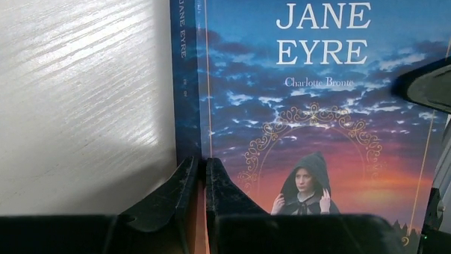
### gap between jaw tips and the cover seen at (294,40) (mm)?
~75 millimetres

